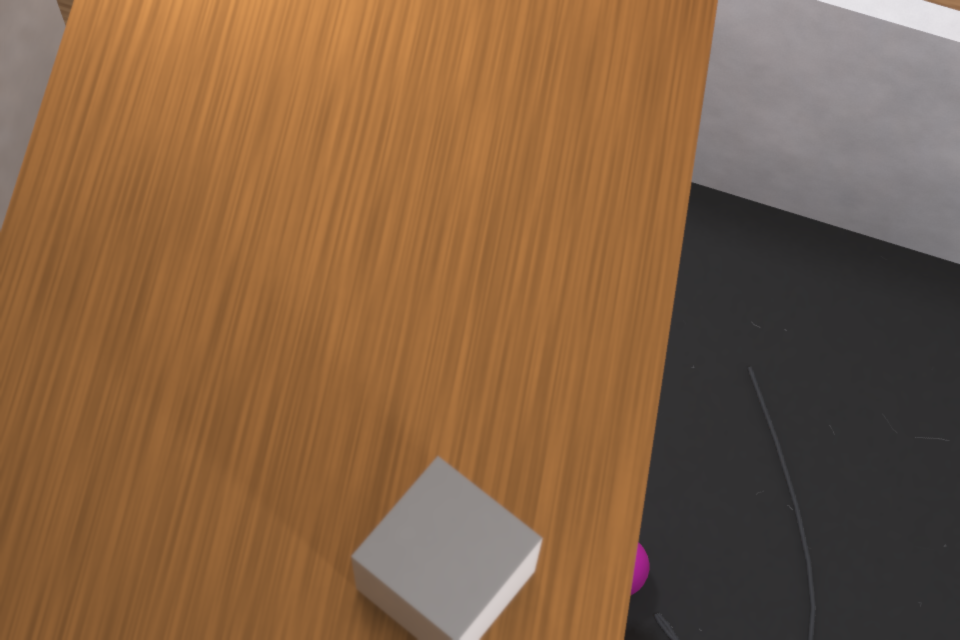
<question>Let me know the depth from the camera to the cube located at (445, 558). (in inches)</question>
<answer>16.0 inches</answer>
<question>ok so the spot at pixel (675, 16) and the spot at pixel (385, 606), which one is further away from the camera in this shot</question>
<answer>the spot at pixel (675, 16)</answer>
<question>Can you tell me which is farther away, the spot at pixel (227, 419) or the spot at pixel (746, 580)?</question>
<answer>the spot at pixel (746, 580)</answer>
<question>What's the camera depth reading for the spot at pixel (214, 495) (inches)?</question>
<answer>17.4 inches</answer>
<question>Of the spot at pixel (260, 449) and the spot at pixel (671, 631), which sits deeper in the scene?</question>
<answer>the spot at pixel (671, 631)</answer>
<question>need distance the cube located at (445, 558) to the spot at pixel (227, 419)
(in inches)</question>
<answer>3.1 inches</answer>
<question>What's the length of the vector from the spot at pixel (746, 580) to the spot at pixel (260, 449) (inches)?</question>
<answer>27.6 inches</answer>
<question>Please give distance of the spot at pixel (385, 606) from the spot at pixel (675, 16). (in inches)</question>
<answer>7.7 inches</answer>
